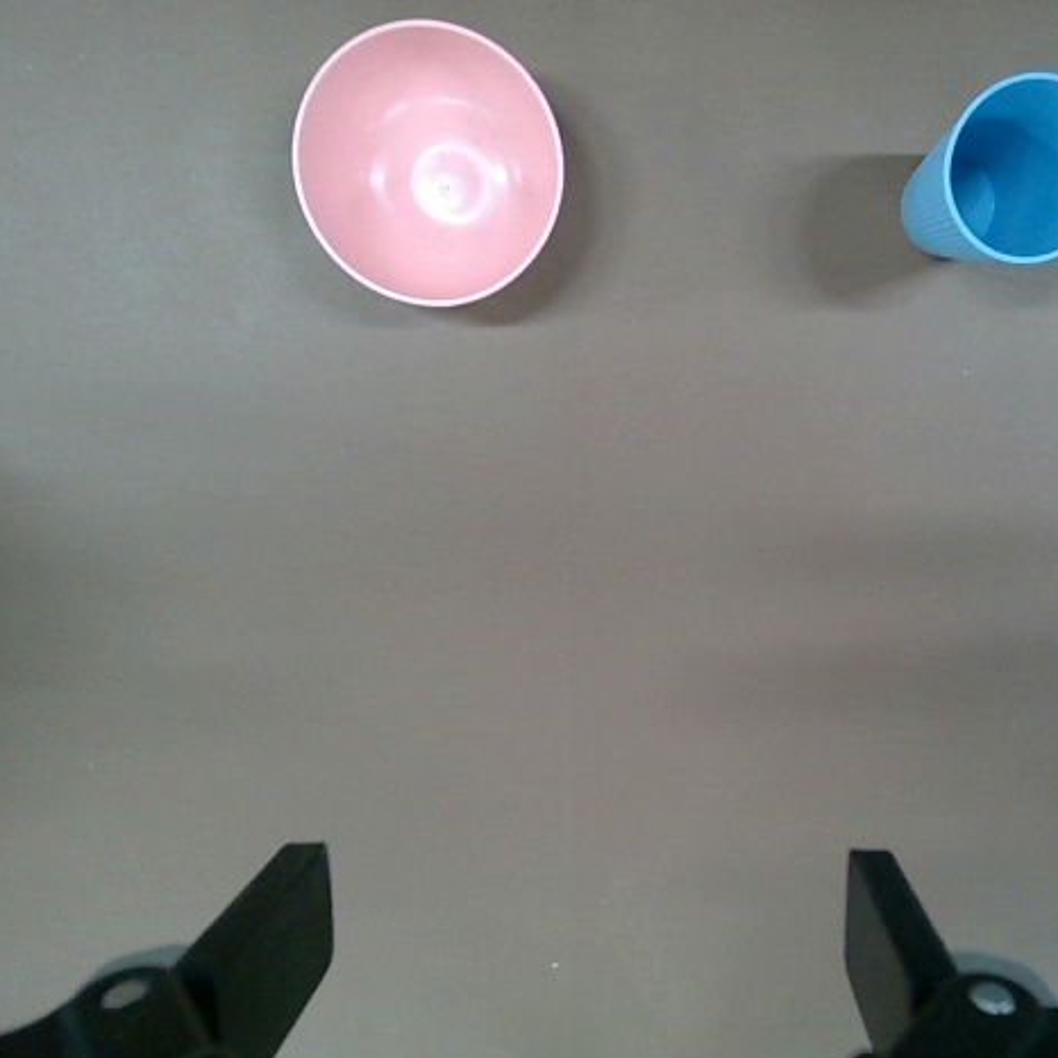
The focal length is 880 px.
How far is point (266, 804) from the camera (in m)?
0.554
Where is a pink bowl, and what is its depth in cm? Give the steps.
Pixel: (425, 146)
Opposite edges: (294, 163), (561, 163)
Span in the image = 561 − 294 = 267 px
True span ≈ 13.2 cm
Distance from the camera = focal length × true span ÷ span in the image = 880 × 13.2 ÷ 267 = 43.5 cm
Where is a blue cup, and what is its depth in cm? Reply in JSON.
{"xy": [1015, 187], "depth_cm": 47.3}
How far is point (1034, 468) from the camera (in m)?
0.527
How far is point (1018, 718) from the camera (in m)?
0.561
